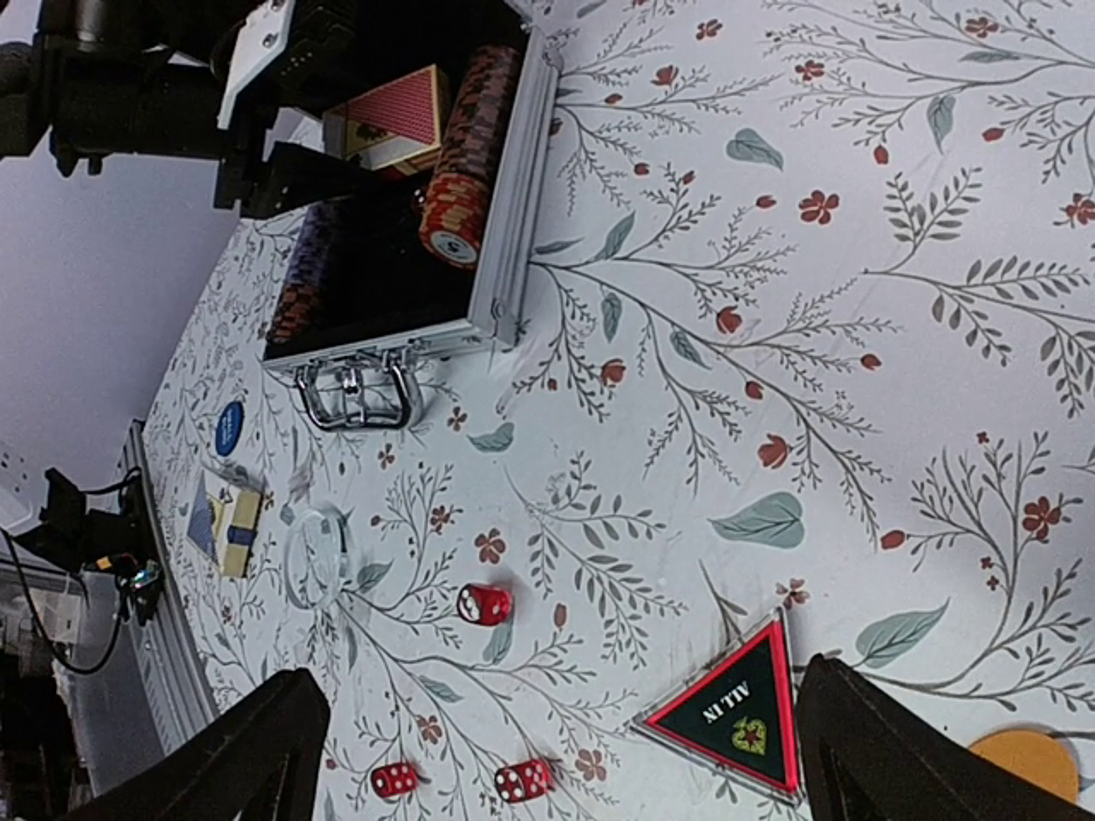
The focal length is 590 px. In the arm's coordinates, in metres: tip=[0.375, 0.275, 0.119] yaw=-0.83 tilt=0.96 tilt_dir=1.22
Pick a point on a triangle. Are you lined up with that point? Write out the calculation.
Triangle: pixel (731, 722)
Where the gripper would land, going straight down: (737, 658)
Offset right in the image ≈ -0.003 m
Offset up in the image ≈ -0.023 m
Image right, in the arm's axes = (cos(yaw), sin(yaw)) = (cos(-0.83), sin(-0.83)) = (0.675, -0.738)
Image up, in the arm's axes = (-sin(yaw), cos(yaw)) = (0.738, 0.675)
Move = offset right × image right + offset up × image up = -0.003 × (0.675, -0.738) + (-0.023) × (0.738, 0.675) = (-0.019, -0.013) m
Target = tip + move = (0.375, 0.275) + (-0.019, -0.013) = (0.356, 0.262) m
Distance to move = √((-0.019)² + (-0.013)²) = 0.023 m
Lined up (within 0.02 m)? 0.023 ≥ 0.02, so no
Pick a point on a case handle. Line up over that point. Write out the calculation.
Case handle: pixel (355, 414)
Where the gripper would land, going straight down: (737, 658)
Offset right in the image ≈ -0.202 m
Offset up in the image ≈ 0.132 m
Image right, in the arm's axes = (cos(yaw), sin(yaw)) = (cos(-0.83), sin(-0.83)) = (0.675, -0.738)
Image up, in the arm's axes = (-sin(yaw), cos(yaw)) = (0.738, 0.675)
Move = offset right × image right + offset up × image up = -0.202 × (0.675, -0.738) + 0.132 × (0.738, 0.675) = (-0.039, 0.238) m
Target = tip + move = (0.375, 0.275) + (-0.039, 0.238) = (0.336, 0.513) m
Distance to move = √((-0.039)² + 0.238²) = 0.241 m
Already lined up (within 0.02 m)? 0.241 ≥ 0.02, so no
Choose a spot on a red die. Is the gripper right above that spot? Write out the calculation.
Red die: pixel (522, 782)
Where the gripper would land, going straight down: (737, 658)
Offset right in the image ≈ -0.084 m
Offset up in the image ≈ -0.049 m
Image right, in the arm's axes = (cos(yaw), sin(yaw)) = (cos(-0.83), sin(-0.83)) = (0.675, -0.738)
Image up, in the arm's axes = (-sin(yaw), cos(yaw)) = (0.738, 0.675)
Move = offset right × image right + offset up × image up = -0.084 × (0.675, -0.738) + (-0.049) × (0.738, 0.675) = (-0.093, 0.029) m
Target = tip + move = (0.375, 0.275) + (-0.093, 0.029) = (0.282, 0.304) m
Distance to move = √((-0.093)² + 0.029²) = 0.097 m
Lined up (within 0.02 m)? 0.097 ≥ 0.02, so no
